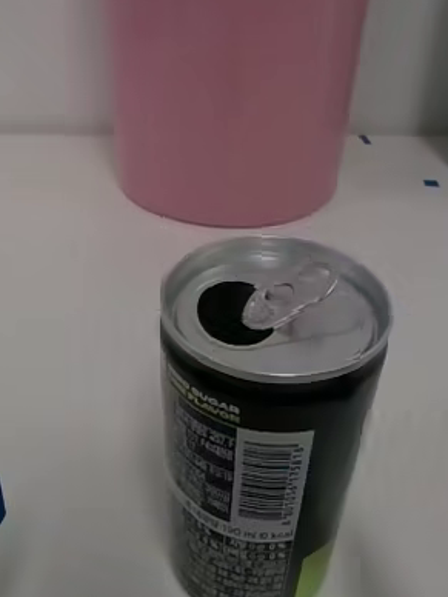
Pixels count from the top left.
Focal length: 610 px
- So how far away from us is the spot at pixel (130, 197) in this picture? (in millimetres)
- 398 millimetres or so.
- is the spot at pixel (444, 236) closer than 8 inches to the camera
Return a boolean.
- false
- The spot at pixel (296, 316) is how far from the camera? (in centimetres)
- Somewhere near 13.6 centimetres.
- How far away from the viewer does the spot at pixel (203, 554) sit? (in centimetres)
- It's roughly 16.3 centimetres from the lens.
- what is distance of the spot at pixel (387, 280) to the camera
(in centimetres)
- About 32.9 centimetres.
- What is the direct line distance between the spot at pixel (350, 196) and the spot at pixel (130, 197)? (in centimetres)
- Just about 14.8 centimetres.
